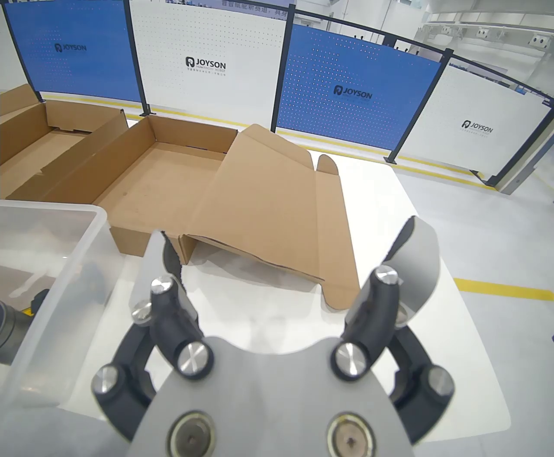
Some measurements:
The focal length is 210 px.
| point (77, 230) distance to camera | 0.25 metres |
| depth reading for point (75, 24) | 1.75 metres |
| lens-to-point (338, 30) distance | 1.77 metres |
